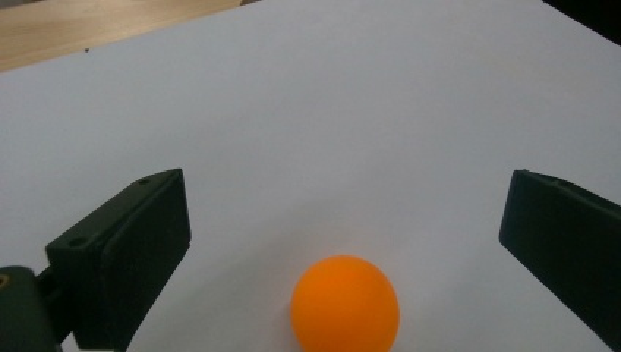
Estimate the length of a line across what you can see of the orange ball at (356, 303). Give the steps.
True size ≈ 3.8 cm
Endpoints: (290, 303), (397, 303)
Apparent size = 397 - 290 = 107 px
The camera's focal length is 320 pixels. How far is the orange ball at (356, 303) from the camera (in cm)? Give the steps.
Distance = focal length · true size / apparent size = 320 · 3.8 / 107 = 11.4 cm
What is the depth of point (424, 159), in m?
0.189
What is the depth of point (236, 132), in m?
0.180
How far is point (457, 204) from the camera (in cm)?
17.4
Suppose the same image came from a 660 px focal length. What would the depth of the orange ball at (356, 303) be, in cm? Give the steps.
Distance = focal length · true size / apparent size = 660 · 3.8 / 107 = 23.4 cm
